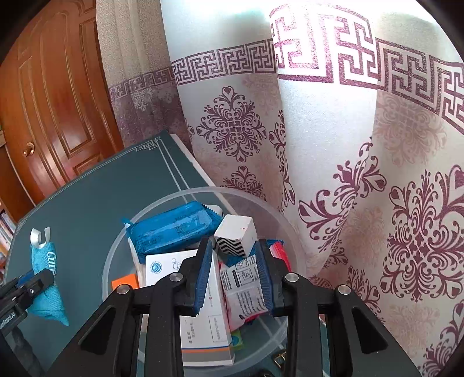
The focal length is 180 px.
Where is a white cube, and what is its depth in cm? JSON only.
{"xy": [236, 232], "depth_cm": 16.0}
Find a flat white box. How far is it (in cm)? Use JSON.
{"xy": [203, 328], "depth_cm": 10.4}
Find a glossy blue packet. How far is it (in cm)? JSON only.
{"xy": [171, 229], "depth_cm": 16.6}
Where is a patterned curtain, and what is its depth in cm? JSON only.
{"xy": [348, 145], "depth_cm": 8.7}
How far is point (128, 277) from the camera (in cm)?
14.9
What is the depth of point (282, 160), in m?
0.238
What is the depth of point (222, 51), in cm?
21.0
